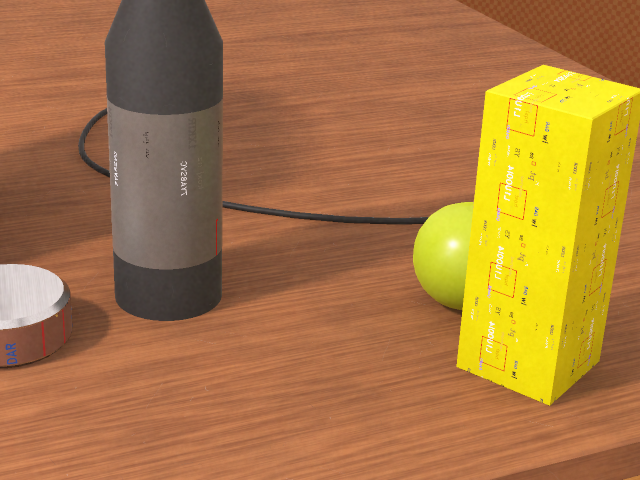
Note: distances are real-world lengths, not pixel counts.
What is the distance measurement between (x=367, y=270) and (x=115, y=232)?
0.198 m

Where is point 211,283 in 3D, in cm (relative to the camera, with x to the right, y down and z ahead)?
(-7.5, 3.0, 82.5)

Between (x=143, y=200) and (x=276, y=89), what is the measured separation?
0.506 meters

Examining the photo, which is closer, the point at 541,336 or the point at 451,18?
the point at 541,336

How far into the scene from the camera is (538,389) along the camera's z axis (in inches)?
29.26

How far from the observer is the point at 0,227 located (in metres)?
0.939

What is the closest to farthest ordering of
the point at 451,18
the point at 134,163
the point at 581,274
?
the point at 581,274, the point at 134,163, the point at 451,18

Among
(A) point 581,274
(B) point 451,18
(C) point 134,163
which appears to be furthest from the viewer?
(B) point 451,18

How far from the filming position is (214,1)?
157.2 cm

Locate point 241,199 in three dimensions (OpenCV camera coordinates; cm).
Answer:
(-6.6, -3.4, 100.5)

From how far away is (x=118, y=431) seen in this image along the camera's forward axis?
70.1 cm

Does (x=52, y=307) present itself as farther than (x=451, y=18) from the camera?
No

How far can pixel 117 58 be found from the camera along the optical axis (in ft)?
2.451

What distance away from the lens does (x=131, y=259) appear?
2.638 feet

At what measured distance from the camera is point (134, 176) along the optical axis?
30.51 inches

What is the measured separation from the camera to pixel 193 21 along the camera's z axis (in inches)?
29.28

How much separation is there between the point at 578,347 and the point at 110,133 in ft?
1.088

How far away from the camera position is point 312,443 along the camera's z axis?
69.8cm

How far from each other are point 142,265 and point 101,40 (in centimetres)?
65.9

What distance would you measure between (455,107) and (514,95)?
21.64 inches

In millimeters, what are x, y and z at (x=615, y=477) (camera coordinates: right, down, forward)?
(179, 144, 721)

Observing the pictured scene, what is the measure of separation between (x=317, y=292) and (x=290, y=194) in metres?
0.175
